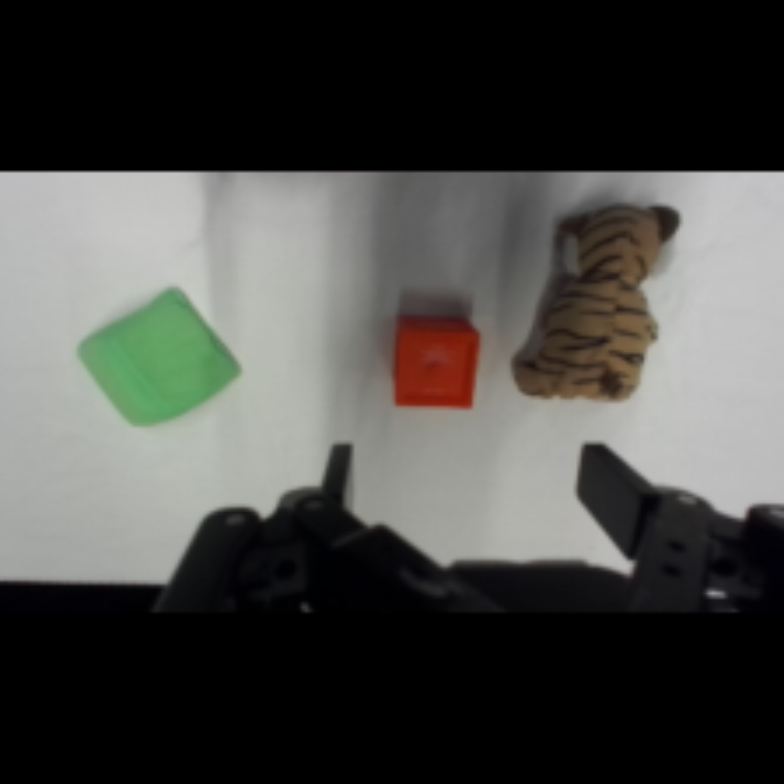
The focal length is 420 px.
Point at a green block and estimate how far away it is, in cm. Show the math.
Position in the image: (159, 358)
Opposite edges: (107, 395), (209, 327)
Size in pixels = sqrt((209 - 107)^2 + (395 - 327)^2) = 123 px
True size: about 9.3 cm
Distance from the camera = focal length * true size / size in pixels = 420 * 9.3 / 123 = 31.8 cm
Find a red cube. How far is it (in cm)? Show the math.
Position in the image: (435, 358)
Opposite edges: (397, 362), (474, 362)
Size in pixels = 474 - 397 = 77 px
True size: about 5.3 cm
Distance from the camera = focal length * true size / size in pixels = 420 * 5.3 / 77 = 28.9 cm
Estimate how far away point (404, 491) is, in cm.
39.1
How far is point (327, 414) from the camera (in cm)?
36.4
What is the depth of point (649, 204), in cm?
30.6
